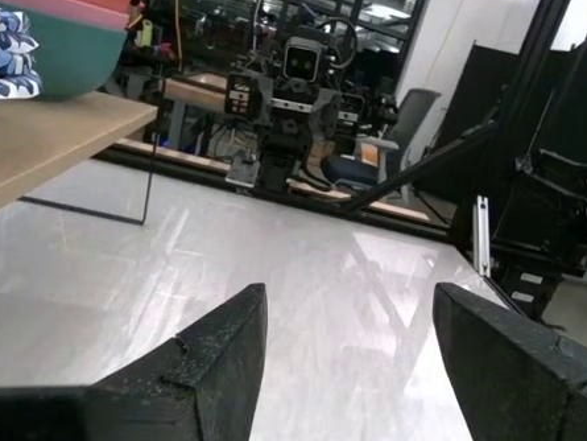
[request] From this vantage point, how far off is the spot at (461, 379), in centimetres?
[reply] 8.9
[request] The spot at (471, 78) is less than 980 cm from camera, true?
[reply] Yes.
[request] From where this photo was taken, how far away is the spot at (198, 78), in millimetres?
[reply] 2120
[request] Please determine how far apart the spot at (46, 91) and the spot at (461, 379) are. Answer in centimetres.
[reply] 39.2
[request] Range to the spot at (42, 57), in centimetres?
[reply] 34.0
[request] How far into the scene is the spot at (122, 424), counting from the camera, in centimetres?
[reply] 4.1
